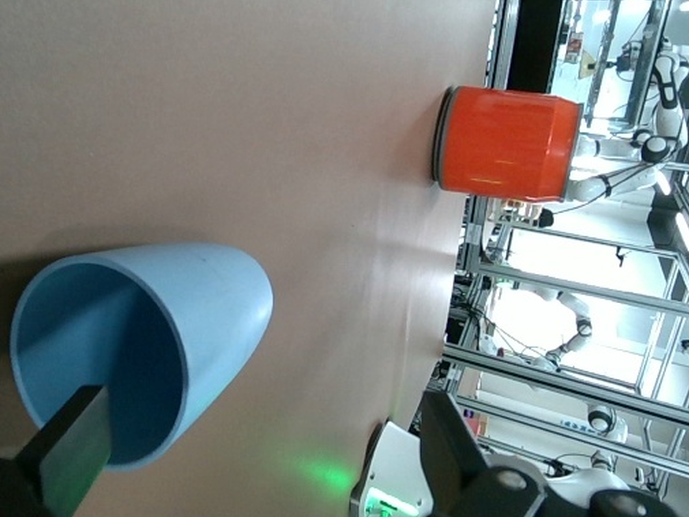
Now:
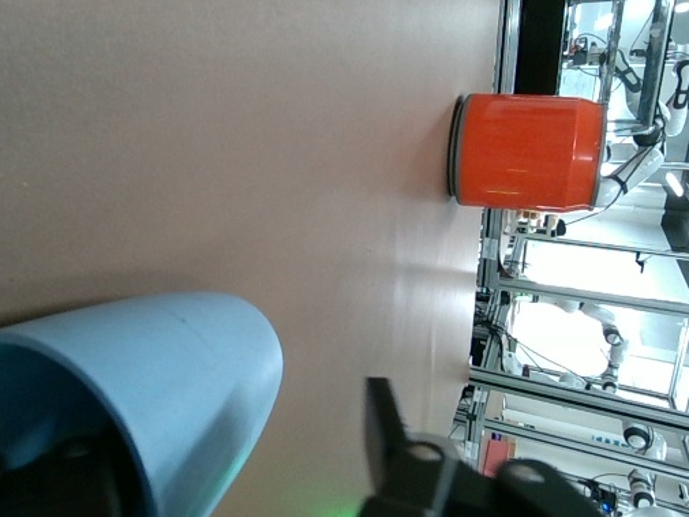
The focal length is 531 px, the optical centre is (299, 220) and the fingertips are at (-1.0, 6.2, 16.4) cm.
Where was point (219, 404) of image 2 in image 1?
[230, 320]
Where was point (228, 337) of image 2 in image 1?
[235, 275]
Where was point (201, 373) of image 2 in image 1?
[218, 296]
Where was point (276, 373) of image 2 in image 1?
[267, 311]
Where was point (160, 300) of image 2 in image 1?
[186, 246]
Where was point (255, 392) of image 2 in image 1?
[252, 317]
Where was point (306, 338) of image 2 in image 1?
[291, 295]
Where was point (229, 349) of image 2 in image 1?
[236, 283]
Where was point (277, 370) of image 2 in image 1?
[268, 310]
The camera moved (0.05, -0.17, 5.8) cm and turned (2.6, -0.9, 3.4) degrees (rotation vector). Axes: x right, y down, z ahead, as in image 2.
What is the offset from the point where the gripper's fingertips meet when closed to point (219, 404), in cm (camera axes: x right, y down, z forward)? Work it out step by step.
In image 1: (230, 320)
Lens distortion: small
Corrected for the turn = (230, 320) rotated by (-2.6, 0.9, -3.4) degrees = (245, 349)
Shift in y = 349 - 404 = -55 px
Pixels from centre = 349 - 220 = 129 px
Depth = (focal length * move down - pixels from centre * move ahead) / shift = (531 * (-0.17) - 129 * 5.8) / (-55) = (-90.27 - 748.2) / (-55) = -838.47 / (-55) = 15.2 cm
Right of the camera = (x - centre x) * depth / focal length = (219 - 299) * 15.2 / 531 = -2.3 cm
Down from the camera = (y - centre y) * depth / focal length = (404 - 220) * 15.2 / 531 = 5.3 cm
Offset = (right, down, depth) - fingertips = (-2.3, 5.3, 15.2) - (-1.0, 6.2, 16.4) = (-1.3, -0.9, -1.2) cm
Is that point where the fingertips would close? maybe
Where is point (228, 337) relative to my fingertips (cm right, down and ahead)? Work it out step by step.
In image 1: (235, 275)
Lens distortion: small
Corrected for the turn = (235, 275) rotated by (-2.6, 0.9, -3.4) degrees = (247, 303)
Shift in y = 303 - 337 = -34 px
Pixels from centre = 303 - 220 = 83 px
Depth = (focal length * move down - pixels from centre * move ahead) / shift = (531 * (-0.17) - 83 * 5.8) / (-34) = (-90.27 - 481.4) / (-34) = -571.67 / (-34) = 16.8 cm
Right of the camera = (x - centre x) * depth / focal length = (228 - 299) * 16.8 / 531 = -2.2 cm
Down from the camera = (y - centre y) * depth / focal length = (337 - 220) * 16.8 / 531 = 3.7 cm
Offset = (right, down, depth) - fingertips = (-2.2, 3.7, 16.8) - (-1.0, 6.2, 16.4) = (-1.2, -2.5, 0.4) cm
Is that point where the fingertips would close? no
